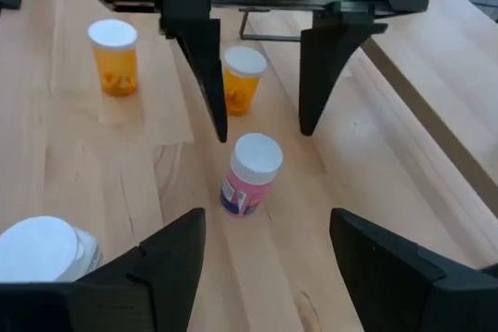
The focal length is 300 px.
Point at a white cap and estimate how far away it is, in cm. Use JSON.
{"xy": [250, 175], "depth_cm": 22.2}
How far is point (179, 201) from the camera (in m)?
0.27
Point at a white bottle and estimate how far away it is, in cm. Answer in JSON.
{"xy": [42, 249], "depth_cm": 14.5}
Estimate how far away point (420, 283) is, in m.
0.06
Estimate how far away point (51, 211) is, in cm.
24.1
